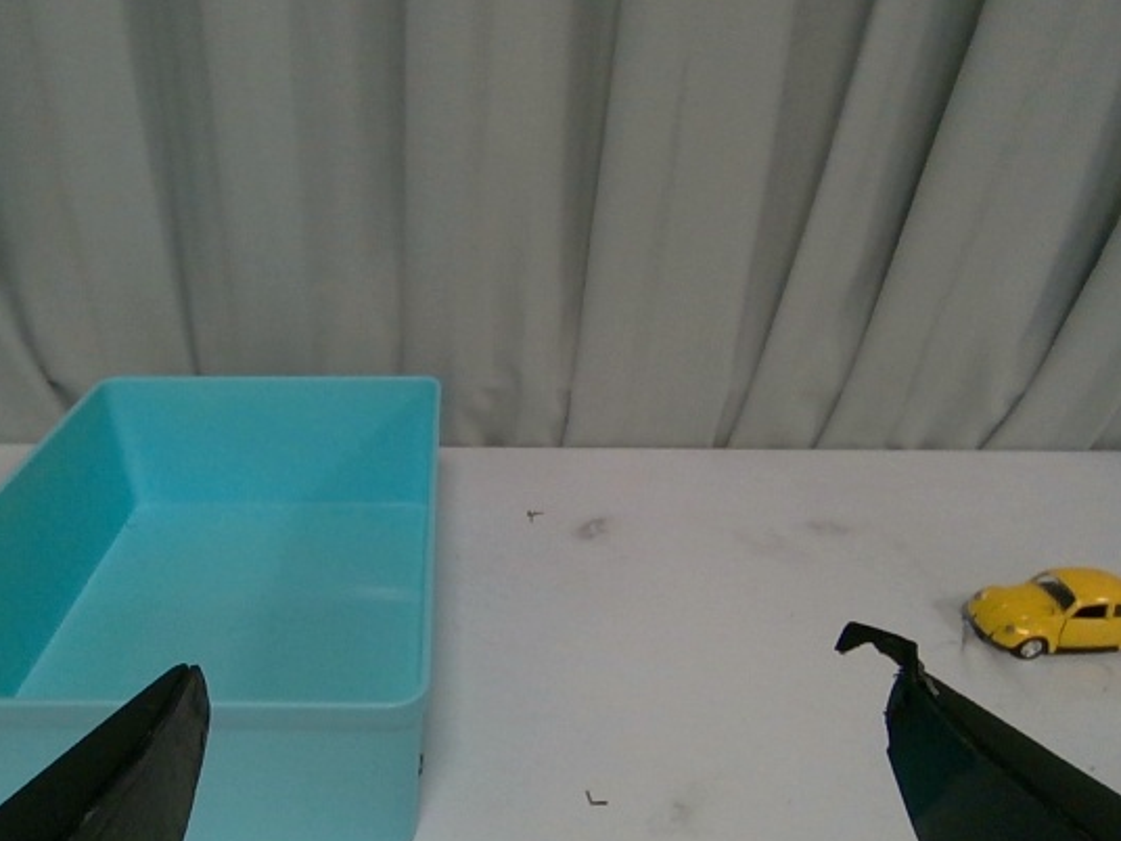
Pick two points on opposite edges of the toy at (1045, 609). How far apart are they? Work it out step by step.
Physical size ~ 4.5 cm
Endpoints: (1042, 574), (1049, 651)
Size in the image = sqrt((1049 - 1042)**2 + (651 - 574)**2) = 77 px
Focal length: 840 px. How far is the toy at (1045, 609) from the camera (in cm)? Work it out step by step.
Depth = focal length * physical size / size in the image = 840 * 4.5 / 77 = 49.1 cm
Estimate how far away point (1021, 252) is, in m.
0.585
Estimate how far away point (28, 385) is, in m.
0.640
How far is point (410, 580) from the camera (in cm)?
53.3
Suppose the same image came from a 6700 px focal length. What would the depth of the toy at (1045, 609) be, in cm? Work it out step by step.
Depth = focal length * physical size / size in the image = 6700 * 4.5 / 77 = 391.6 cm
